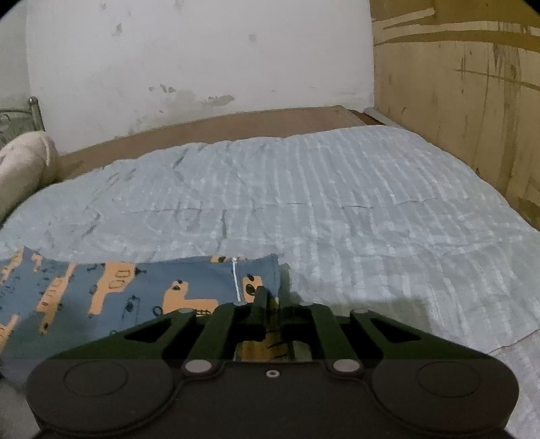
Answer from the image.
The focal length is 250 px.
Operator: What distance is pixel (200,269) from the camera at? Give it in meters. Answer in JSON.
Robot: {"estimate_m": 0.186}
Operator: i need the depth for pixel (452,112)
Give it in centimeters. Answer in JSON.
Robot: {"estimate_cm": 51.9}
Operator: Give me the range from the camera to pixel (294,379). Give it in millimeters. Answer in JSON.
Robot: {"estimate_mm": 51}
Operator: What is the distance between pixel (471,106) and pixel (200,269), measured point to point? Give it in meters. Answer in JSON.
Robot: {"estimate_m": 0.701}
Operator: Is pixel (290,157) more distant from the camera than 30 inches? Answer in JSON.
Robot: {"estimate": false}
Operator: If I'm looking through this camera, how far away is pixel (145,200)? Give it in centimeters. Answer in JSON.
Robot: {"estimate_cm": 34.5}
